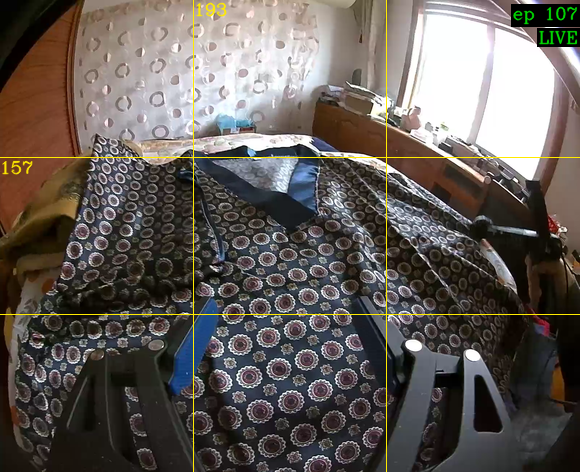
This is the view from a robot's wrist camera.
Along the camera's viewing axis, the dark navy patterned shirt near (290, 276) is 7.3 inches out.
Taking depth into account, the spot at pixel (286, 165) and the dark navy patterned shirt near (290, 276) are 9.2 inches apart.
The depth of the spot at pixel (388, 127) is 54.0 inches.
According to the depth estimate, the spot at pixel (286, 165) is 14.0 inches from the camera.
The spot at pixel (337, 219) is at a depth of 9.2 inches.
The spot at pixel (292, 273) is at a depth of 7.3 inches.
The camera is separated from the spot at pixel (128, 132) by 57.0 inches.
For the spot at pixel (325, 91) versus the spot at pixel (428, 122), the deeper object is the spot at pixel (325, 91).
